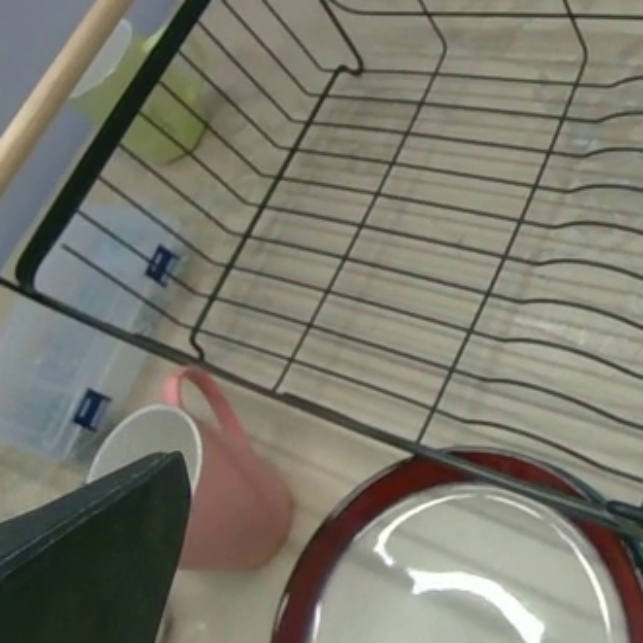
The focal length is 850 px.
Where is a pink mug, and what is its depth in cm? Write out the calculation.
Position in the image: (239, 519)
Opposite edges: (134, 412), (274, 552)
Size in pixels = sqrt((274 - 134)**2 + (552 - 412)**2) = 198 px
Real size ~ 11.9 cm
Depth = focal length * real size / size in pixels = 850 * 11.9 / 198 = 51.1 cm
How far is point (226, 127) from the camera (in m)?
0.75
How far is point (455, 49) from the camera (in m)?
0.67
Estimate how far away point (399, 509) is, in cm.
46.8
